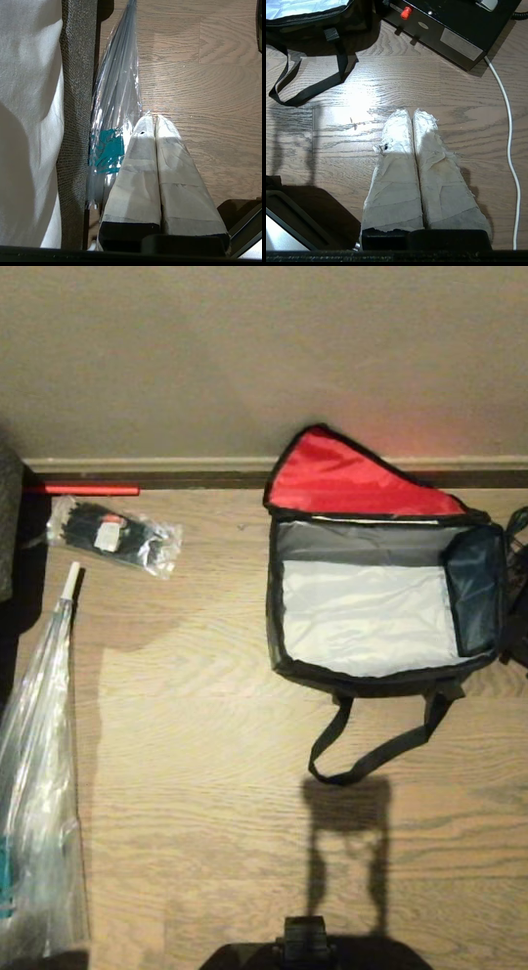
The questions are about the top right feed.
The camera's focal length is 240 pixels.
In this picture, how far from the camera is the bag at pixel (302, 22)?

~452 millimeters.

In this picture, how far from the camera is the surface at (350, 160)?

~595 millimeters.

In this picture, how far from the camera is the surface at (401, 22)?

~554 millimeters.

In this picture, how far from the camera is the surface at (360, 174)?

~593 millimeters.

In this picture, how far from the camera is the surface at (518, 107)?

~591 millimeters.

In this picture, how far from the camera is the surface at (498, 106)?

~593 millimeters.

